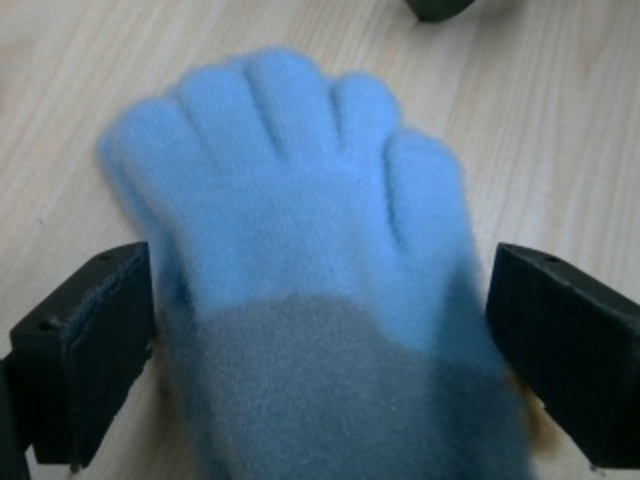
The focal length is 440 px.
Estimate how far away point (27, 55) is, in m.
0.131
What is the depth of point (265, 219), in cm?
9.2
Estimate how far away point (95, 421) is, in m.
0.068
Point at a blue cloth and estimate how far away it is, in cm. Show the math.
Location: (293, 199)
Edges: (162, 329), (473, 242)
Size in pixels = sqrt((473 - 162)**2 + (329 - 242)**2) = 323 px
Physical size ~ 7.4 cm
Depth = focal length * physical size / size in pixels = 440 * 7.4 / 323 = 10.1 cm
